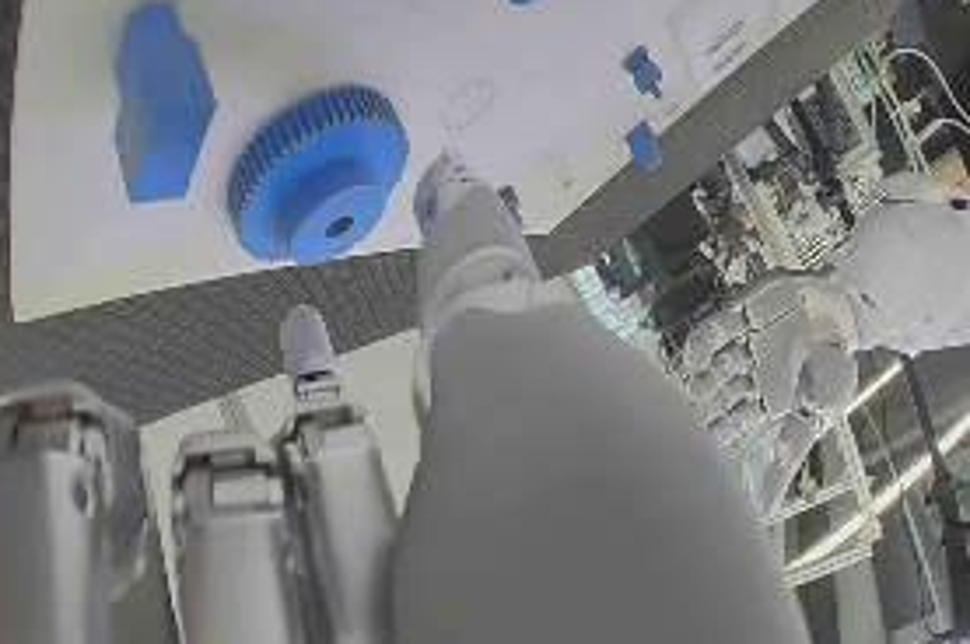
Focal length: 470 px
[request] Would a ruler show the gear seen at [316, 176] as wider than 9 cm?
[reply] No.
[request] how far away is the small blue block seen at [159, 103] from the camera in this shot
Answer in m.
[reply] Approx. 0.065 m.
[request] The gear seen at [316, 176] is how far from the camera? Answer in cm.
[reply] Approx. 12.8 cm.
